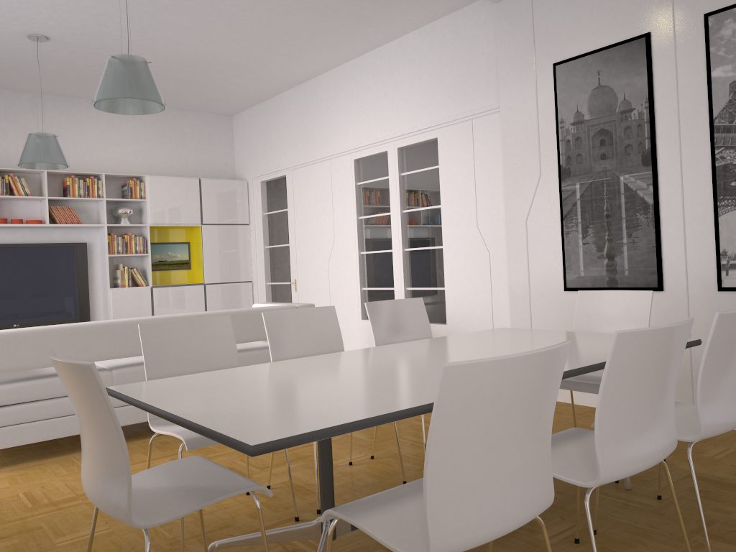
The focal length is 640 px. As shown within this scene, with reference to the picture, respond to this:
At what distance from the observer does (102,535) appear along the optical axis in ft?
9.37

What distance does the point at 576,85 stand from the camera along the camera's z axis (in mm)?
4818

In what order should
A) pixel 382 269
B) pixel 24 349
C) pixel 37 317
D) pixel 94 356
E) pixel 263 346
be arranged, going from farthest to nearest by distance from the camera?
pixel 37 317, pixel 382 269, pixel 263 346, pixel 94 356, pixel 24 349

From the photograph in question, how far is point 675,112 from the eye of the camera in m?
4.25

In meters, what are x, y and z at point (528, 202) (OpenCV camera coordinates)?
(1.31, -0.49, 5.22)

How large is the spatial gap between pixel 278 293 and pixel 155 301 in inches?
70.0

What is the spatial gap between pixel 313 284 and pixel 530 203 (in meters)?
3.56

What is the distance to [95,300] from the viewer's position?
27.0ft

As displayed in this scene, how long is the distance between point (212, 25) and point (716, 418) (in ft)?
17.8

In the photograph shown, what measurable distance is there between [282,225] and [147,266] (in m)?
2.03

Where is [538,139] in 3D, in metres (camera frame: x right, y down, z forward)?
(1.37, -0.99, 5.12)

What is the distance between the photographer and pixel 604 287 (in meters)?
4.70

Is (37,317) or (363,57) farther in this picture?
(37,317)

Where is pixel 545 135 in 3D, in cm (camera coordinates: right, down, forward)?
(141, -101, 507)

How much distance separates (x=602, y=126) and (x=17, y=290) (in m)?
6.72

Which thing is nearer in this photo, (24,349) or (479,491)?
(479,491)

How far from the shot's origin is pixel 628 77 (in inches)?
177

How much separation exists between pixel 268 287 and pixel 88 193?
2643mm

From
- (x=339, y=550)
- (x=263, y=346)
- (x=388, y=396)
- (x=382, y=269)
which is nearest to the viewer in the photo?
(x=388, y=396)

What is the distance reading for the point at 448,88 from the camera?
6104 millimetres

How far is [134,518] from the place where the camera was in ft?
6.00

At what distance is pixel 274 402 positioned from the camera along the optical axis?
81.4 inches

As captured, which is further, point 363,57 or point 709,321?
point 363,57
